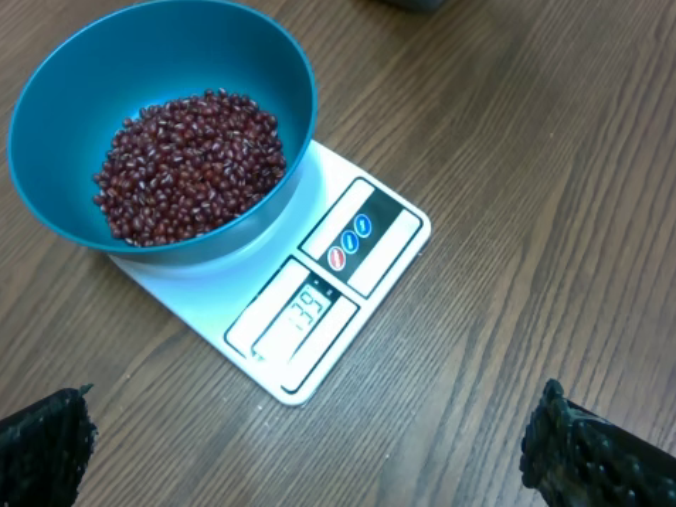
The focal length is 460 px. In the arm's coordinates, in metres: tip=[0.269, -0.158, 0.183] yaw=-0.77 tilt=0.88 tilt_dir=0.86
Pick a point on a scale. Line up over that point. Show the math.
Scale: at (315, 286)
Spot straight below the gripper: (337, 443)
Offset right in the picture: about -0.013 m
Offset up in the picture: about 0.091 m
Picture right, in the arm's axes = (cos(yaw), sin(yaw)) = (cos(-0.77), sin(-0.77)) = (0.718, -0.696)
Picture up, in the arm's axes = (-sin(yaw), cos(yaw)) = (0.696, 0.718)
Move = offset right * picture right + offset up * picture up = -0.013 * (0.718, -0.696) + 0.091 * (0.696, 0.718) = (0.054, 0.074) m
Target = tip + move = (0.269, -0.158) + (0.054, 0.074) = (0.323, -0.084) m
Length of the move = sqrt(0.054^2 + 0.074^2) = 0.092 m
Lined up before the move (within 0.02 m)? 0.092 >= 0.02, so no
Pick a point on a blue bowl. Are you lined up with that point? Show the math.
Blue bowl: at (166, 55)
Spot straight below the gripper: (337, 443)
Offset right in the picture: about -0.107 m
Offset up in the picture: about 0.231 m
Picture right, in the arm's axes = (cos(yaw), sin(yaw)) = (cos(-0.77), sin(-0.77)) = (0.718, -0.696)
Picture up, in the arm's axes = (-sin(yaw), cos(yaw)) = (0.696, 0.718)
Move = offset right * picture right + offset up * picture up = -0.107 * (0.718, -0.696) + 0.231 * (0.696, 0.718) = (0.084, 0.240) m
Target = tip + move = (0.269, -0.158) + (0.084, 0.240) = (0.353, 0.082) m
Length of the move = sqrt(0.084^2 + 0.240^2) = 0.254 m
Lined up (within 0.02 m)? 0.254 >= 0.02, so no
